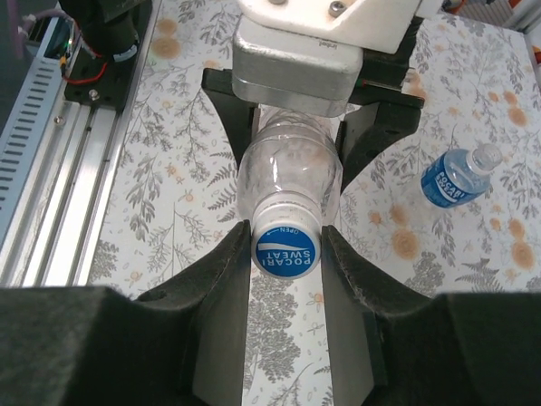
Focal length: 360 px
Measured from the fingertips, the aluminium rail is 378 millimeters away.
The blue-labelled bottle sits 307 millimeters from the gripper's fingertips.
